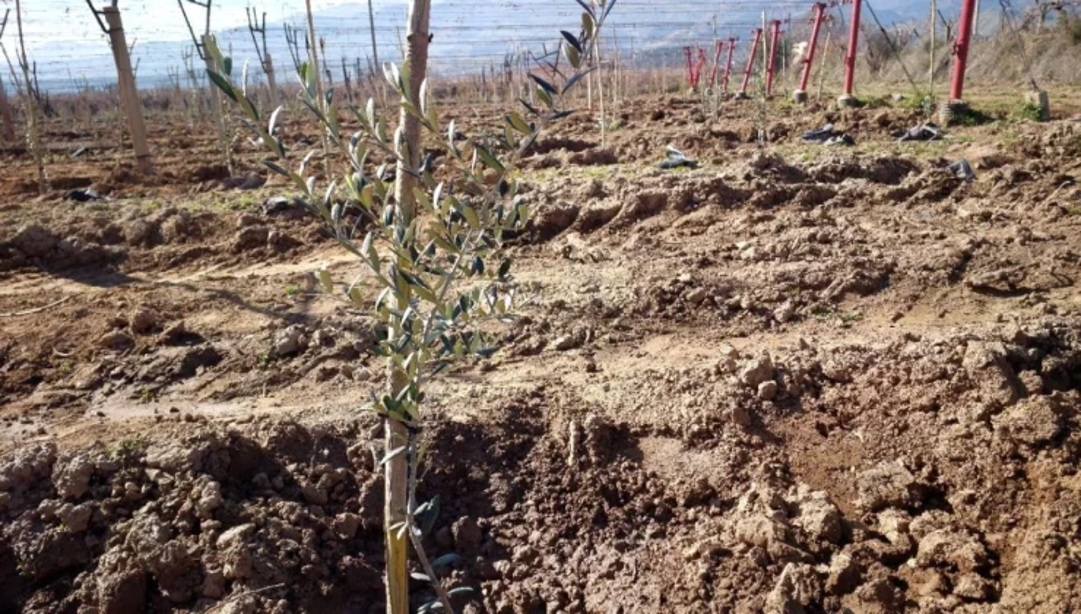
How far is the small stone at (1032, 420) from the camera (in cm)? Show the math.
Opposite edges: (992, 421), (1064, 421)
True span ≈ 27.8 cm
Apparent span = 1064 - 992 = 72 px
Focal length ≈ 760 px
Depth = focal length × true span / apparent span = 760 × 27.8 / 72 = 293.4 cm
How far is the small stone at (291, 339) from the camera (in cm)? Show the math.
Opposite edges: (273, 342), (306, 342)
True span ≈ 20.2 cm
Apparent span = 306 - 273 = 33 px
Depth = focal length × true span / apparent span = 760 × 20.2 / 33 = 465.2 cm
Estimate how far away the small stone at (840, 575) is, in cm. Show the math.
Opposite edges: (842, 551), (841, 594)
True span ≈ 14.4 cm
Apparent span = √((842 - 841)² + (594 - 551)²) = 43 px
Depth = focal length × true span / apparent span = 760 × 14.4 / 43 = 254.5 cm
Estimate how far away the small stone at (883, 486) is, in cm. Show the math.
Opposite edges: (855, 486), (915, 487)
True span ≈ 22.7 cm
Apparent span = √((915 - 855)² + (487 - 486)²) = 60 px
Depth = focal length × true span / apparent span = 760 × 22.7 / 60 = 287.5 cm
